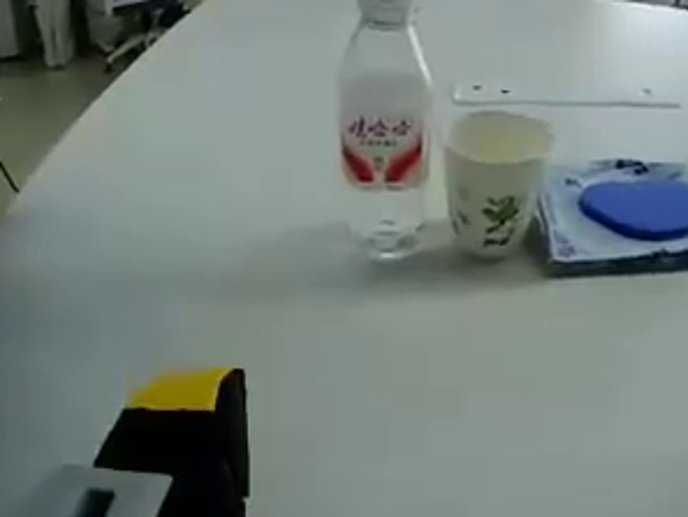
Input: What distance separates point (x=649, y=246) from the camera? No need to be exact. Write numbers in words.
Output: Twenty-nine centimetres
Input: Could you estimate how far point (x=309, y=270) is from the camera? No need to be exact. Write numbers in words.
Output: Thirty-two centimetres
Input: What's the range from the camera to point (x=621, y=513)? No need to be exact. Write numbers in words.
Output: Eighteen centimetres
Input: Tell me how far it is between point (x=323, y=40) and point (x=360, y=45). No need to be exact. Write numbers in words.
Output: Forty-seven centimetres
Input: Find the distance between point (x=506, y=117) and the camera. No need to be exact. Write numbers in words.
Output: Thirty centimetres
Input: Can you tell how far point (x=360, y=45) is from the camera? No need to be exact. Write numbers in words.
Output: Twenty-four centimetres
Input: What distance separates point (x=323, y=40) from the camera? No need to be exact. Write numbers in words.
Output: Sixty-six centimetres
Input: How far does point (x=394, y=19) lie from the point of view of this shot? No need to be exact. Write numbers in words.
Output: Twenty-two centimetres
